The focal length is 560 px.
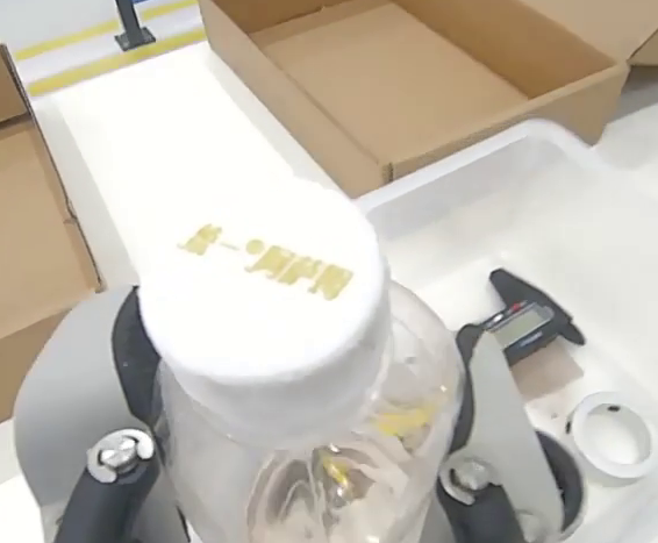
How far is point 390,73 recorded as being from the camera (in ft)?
1.786

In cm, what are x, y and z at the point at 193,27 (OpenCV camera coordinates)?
(-55.3, -99.0, 238.0)

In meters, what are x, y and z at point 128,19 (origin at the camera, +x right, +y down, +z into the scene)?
(-0.794, -0.994, 2.300)

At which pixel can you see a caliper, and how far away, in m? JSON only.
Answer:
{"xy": [529, 320], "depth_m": 0.338}

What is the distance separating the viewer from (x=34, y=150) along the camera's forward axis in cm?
48.3

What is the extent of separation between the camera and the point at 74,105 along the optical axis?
1.748 ft

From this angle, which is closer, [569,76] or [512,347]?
[512,347]

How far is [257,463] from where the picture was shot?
0.098m

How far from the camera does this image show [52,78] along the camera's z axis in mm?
2188

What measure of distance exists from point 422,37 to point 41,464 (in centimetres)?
57.5

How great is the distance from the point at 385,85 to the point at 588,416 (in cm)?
35.1

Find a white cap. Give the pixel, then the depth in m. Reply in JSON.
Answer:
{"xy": [262, 286], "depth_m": 0.084}

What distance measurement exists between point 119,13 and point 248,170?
7.198 ft

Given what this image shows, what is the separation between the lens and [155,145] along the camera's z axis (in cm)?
49.0

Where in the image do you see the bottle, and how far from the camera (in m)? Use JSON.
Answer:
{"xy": [300, 468], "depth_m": 0.098}

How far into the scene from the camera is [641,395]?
1.053ft

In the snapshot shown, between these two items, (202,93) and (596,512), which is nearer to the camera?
(596,512)

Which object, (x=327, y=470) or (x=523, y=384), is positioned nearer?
(x=327, y=470)

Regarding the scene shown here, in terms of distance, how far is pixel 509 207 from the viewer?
14.50 inches

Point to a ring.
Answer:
[610,434]

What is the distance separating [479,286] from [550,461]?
0.543 ft
